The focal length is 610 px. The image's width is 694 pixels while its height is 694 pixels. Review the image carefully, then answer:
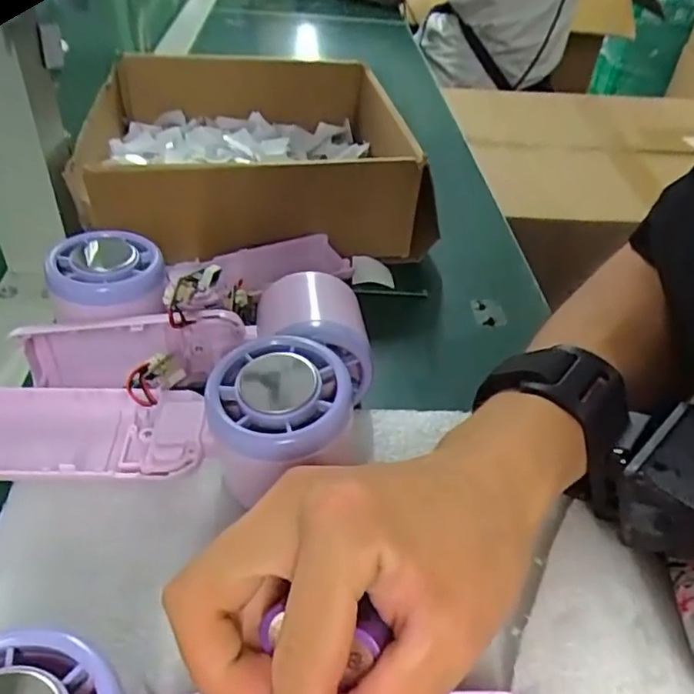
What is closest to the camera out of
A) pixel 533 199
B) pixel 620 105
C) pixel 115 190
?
pixel 115 190

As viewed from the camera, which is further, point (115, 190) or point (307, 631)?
point (115, 190)

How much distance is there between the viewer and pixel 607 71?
2492 mm

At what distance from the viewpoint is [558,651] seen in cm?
20.7

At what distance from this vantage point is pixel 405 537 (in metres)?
0.17

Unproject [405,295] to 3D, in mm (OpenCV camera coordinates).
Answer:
(38, -33, 391)

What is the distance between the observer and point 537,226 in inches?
24.49

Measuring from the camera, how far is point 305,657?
0.499 ft

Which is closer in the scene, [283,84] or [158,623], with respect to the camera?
[158,623]

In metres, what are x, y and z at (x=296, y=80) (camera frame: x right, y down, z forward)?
(-0.041, -0.216, 0.495)

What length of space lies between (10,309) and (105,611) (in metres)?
0.21

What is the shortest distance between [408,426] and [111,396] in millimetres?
136

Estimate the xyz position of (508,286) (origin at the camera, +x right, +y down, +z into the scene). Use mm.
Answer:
(109, -41, 412)

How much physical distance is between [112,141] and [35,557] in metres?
0.32

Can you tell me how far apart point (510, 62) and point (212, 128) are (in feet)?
2.84

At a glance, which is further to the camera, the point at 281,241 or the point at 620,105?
the point at 620,105

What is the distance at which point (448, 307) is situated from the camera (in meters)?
0.39

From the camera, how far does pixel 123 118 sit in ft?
1.59

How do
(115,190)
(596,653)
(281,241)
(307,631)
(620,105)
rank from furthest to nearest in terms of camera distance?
(620,105), (281,241), (115,190), (596,653), (307,631)

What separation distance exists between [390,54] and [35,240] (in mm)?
638

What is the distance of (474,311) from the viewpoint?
1.265 ft

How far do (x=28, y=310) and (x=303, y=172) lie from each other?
0.18 metres

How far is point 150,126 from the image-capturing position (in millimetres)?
470
